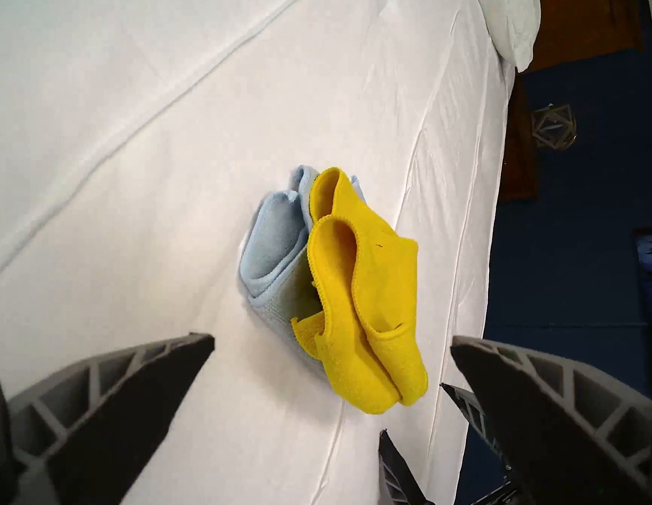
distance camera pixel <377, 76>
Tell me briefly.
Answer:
I'd say 0.423 metres.
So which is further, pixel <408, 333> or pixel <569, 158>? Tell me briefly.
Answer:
Pixel <569, 158>, I'd say.
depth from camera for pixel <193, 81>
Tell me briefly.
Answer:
I'd estimate 0.196 metres.
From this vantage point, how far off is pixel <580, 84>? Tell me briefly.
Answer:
It's about 1.592 metres away.
